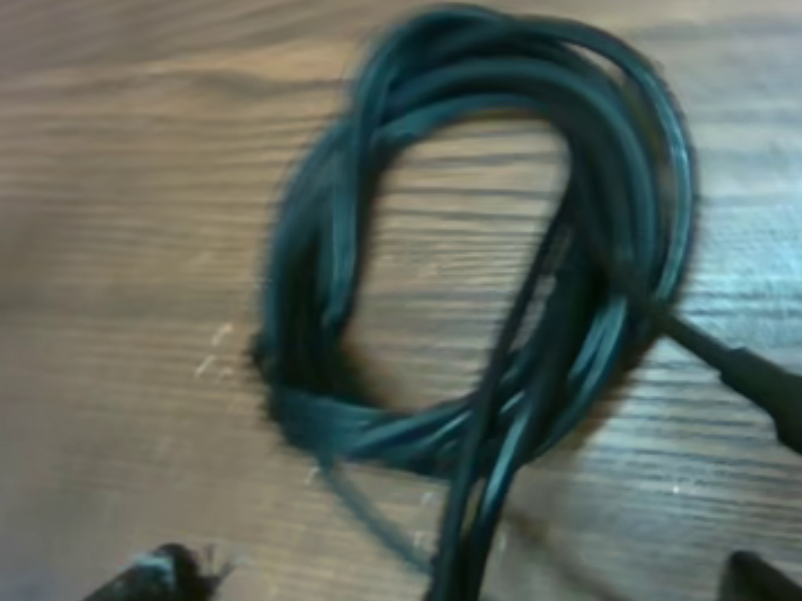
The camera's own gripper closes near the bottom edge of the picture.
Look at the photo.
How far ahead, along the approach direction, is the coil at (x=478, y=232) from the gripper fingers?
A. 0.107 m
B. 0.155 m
A. 0.107 m
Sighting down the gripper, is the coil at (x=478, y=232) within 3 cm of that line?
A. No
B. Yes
B. Yes
